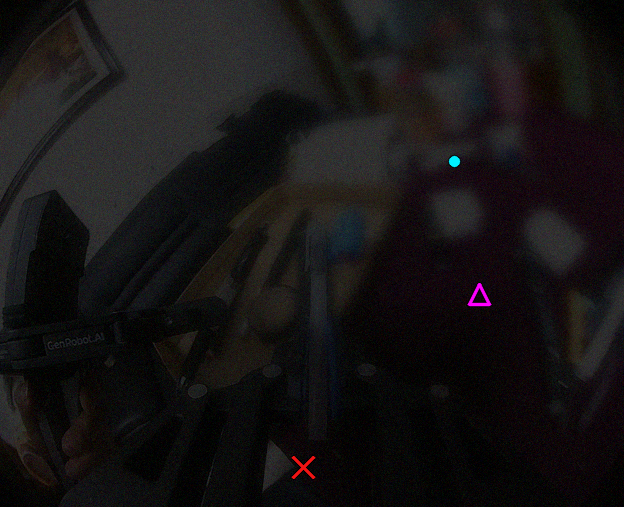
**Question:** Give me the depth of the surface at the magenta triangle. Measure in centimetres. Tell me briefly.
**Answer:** About 16.8 cm from the camera.

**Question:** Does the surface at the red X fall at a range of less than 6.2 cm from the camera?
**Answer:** no

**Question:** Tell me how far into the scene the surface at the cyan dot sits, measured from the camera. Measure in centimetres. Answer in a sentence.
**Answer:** That's 29.2 cm.

